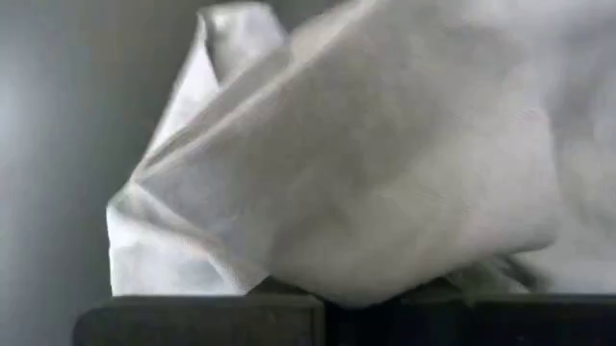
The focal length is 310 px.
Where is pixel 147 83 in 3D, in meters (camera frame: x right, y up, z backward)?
(-0.090, 0.052, -0.172)

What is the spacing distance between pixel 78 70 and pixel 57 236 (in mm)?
92

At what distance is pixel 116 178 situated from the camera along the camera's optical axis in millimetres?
166

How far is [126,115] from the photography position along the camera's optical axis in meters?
0.170

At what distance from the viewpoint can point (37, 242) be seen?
0.536 ft

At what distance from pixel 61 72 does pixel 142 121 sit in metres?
0.056

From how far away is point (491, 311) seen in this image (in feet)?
0.114

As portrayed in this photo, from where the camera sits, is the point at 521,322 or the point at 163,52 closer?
the point at 521,322

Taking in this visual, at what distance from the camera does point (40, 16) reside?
0.176 m

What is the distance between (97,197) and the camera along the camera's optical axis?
16.5 centimetres

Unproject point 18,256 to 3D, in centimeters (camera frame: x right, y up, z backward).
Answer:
(-15.4, -4.1, -16.3)

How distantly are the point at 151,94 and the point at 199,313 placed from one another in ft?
0.546

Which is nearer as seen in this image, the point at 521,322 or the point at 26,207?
the point at 521,322

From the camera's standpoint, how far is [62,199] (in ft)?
0.543

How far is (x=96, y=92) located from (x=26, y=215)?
0.075 meters

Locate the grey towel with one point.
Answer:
(318, 274)

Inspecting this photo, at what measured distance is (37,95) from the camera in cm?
17.1
